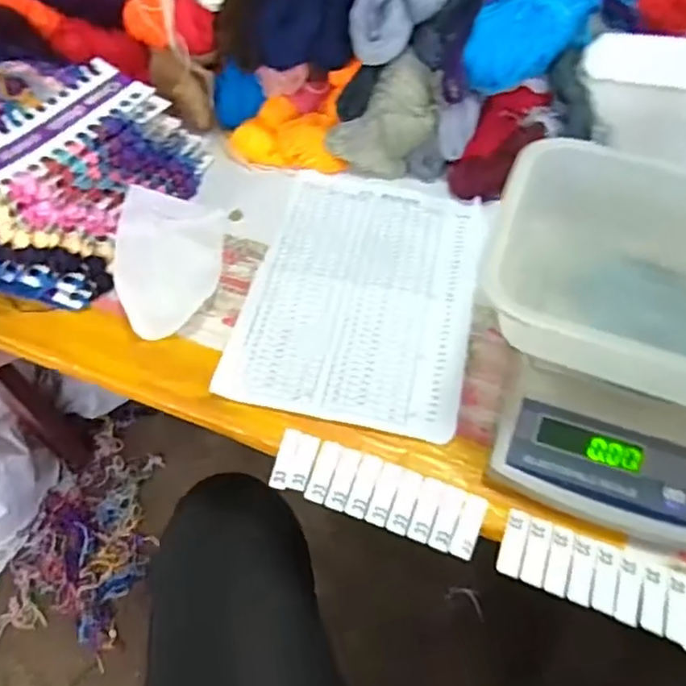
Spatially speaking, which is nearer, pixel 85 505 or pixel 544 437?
pixel 544 437

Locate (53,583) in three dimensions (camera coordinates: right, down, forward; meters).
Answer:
(-0.486, 0.404, 1.043)

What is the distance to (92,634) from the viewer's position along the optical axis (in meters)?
1.01

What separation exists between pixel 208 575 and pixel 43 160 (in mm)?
388

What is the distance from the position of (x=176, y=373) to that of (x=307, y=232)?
0.21 m

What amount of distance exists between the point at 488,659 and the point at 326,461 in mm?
701

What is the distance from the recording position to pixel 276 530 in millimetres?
547

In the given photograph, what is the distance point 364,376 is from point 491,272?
6.30 inches

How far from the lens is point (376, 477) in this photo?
487 millimetres

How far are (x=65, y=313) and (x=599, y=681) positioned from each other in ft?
3.13

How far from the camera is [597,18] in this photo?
729mm

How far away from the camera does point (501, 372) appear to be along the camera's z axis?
0.54 meters

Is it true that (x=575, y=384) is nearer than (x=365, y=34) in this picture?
Yes

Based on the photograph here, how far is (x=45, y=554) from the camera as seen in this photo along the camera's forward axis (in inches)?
41.96

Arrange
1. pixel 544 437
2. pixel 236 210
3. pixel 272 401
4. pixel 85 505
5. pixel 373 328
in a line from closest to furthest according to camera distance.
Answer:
pixel 544 437 → pixel 272 401 → pixel 373 328 → pixel 236 210 → pixel 85 505

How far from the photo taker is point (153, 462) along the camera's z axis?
1173 millimetres

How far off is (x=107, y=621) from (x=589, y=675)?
30.70 inches

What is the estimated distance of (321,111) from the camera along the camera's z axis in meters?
0.70

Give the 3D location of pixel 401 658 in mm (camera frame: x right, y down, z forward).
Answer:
(96, 513, 1010)

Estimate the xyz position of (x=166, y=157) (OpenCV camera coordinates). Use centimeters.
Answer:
(-18.7, -19.6, 65.7)

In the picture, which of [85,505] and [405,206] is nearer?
[405,206]

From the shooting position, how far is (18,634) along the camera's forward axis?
3.269 feet

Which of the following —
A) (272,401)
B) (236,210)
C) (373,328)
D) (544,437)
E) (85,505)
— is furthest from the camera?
(85,505)
